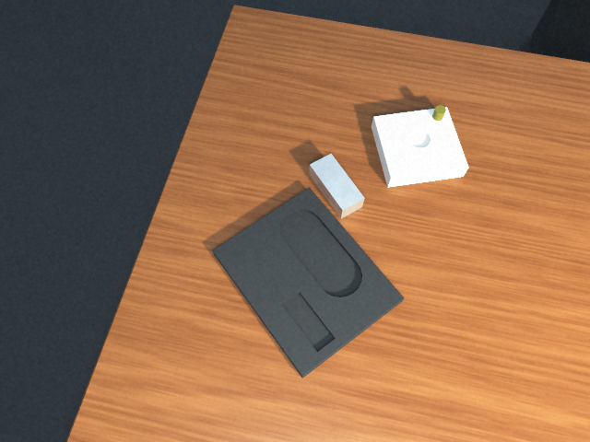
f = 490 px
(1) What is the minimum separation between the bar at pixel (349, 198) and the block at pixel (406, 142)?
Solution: ~4 centimetres.
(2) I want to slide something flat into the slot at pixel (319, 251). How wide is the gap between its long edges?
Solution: ~4 centimetres.
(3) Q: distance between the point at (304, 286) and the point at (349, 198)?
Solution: ~10 centimetres.
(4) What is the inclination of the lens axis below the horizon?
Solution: ~65 deg.
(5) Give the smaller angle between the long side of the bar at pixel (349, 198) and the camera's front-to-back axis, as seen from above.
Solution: ~31 deg.
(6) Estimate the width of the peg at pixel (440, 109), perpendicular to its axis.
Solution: ~1 centimetre.
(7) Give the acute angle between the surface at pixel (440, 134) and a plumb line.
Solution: ~90 deg.
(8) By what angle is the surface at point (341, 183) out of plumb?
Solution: ~90 deg.
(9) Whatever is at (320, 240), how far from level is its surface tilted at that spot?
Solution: ~0 deg.
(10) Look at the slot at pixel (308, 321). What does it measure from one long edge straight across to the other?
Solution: ~2 centimetres.
